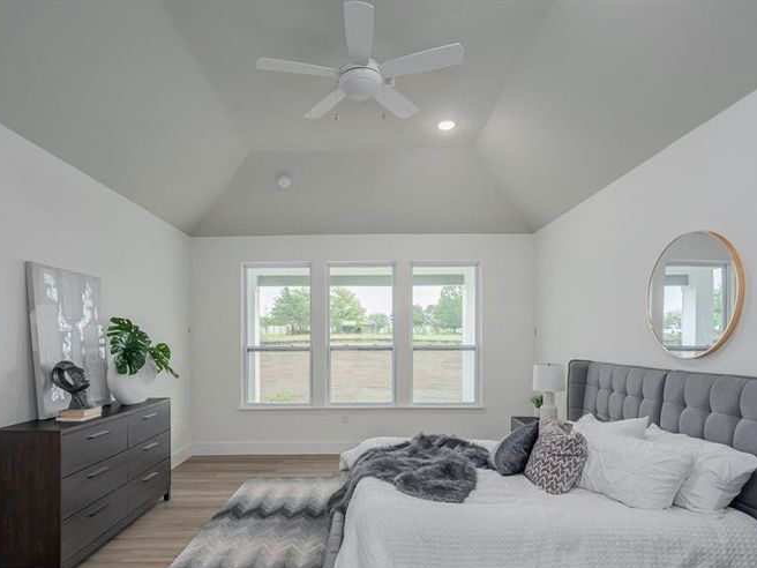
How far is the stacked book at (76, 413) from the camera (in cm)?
306.6
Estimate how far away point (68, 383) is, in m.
3.168
